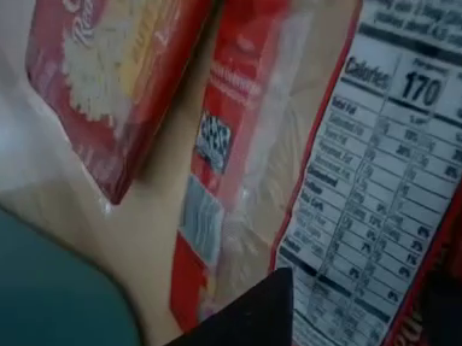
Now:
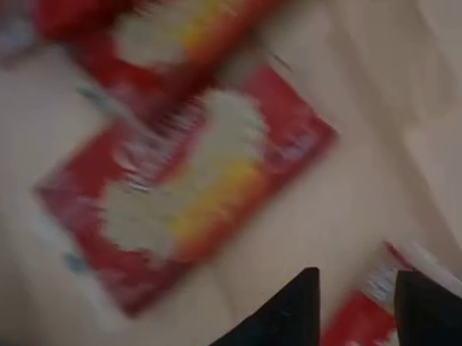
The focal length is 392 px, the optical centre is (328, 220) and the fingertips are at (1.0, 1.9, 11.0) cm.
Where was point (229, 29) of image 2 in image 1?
out of view
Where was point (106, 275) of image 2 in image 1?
[84, 155]
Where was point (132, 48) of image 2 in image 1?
out of view
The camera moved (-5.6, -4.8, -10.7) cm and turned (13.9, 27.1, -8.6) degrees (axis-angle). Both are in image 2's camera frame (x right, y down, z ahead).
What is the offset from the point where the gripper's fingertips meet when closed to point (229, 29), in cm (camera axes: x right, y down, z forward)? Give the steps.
In image 1: out of view, so can't triangulate
Estimated depth ≈ 22.5 cm
Right of the camera = (x − centre x) × depth ÷ focal length = (229 − 328) × 22.5 ÷ 392 = -5.7 cm
Down from the camera = (y − centre y) × depth ÷ focal length = (29 − 220) × 22.5 ÷ 392 = -11.0 cm
From the fingertips = (right, down, depth) − fingertips = (-5.7, -11.0, 22.5) − (1.0, 1.9, 11.0) = (-6.7, -12.9, 11.5) cm
Between the fingers? no
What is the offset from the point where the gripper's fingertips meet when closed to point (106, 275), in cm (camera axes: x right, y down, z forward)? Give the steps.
In image 1: (84, 155)
Lens distortion: small
With the camera's turn undone = (84, 155) rotated by (-13.9, -27.1, 8.6) degrees = (-287, 167)
Disparity in x = -287 − 106 = -393 px
Pixels from centre = -287 − 328 = -615 px
Depth = (focal length × move right − pixels from centre × move ahead) ÷ disparity = (392 × (-5.6) − (-615) × (-10.7)) ÷ (-393) = (-2195.2 − 6580.5) ÷ (-393) = -8775.7 ÷ (-393) = 22.3 cm
Right of the camera = (x − centre x) × depth ÷ focal length = (106 − 328) × 22.3 ÷ 392 = -12.6 cm
Down from the camera = (y − centre y) × depth ÷ focal length = (275 − 220) × 22.3 ÷ 392 = 3.1 cm
From the fingertips = (right, down, depth) − fingertips = (-12.6, 3.1, 22.3) − (1.0, 1.9, 11.0) = (-13.6, 1.2, 11.3) cm
Between the fingers? no
